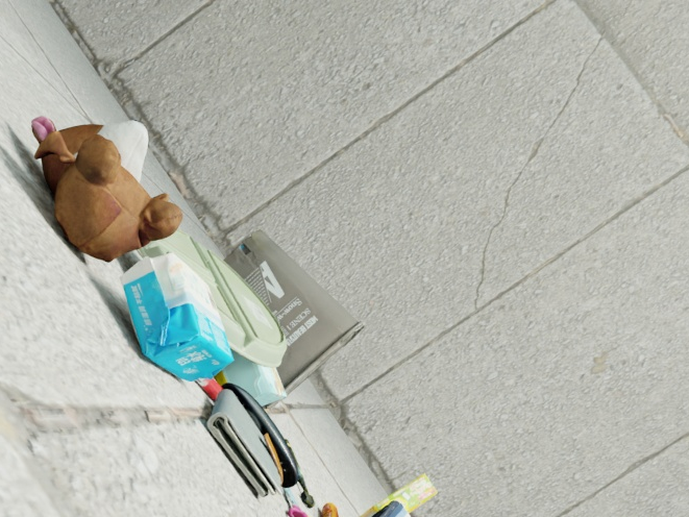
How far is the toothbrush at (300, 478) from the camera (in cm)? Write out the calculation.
Edges: (285, 441), (313, 507)
Real span across the view ≈ 9.5 cm
Span in pixels = √((313 − 285)² + (507 − 441)²) = 72 px
Focal length ≈ 960 px
Depth = focal length × real span / span in pixels = 960 × 9.5 / 72 = 126.7 cm
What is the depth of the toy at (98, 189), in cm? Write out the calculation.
Edges: (45, 117), (106, 261)
Real span across the view ≈ 15.1 cm
Span in pixels = √((106 − 45)² + (261 − 117)²) = 156 px
Depth = focal length × real span / span in pixels = 960 × 15.1 / 156 = 92.9 cm
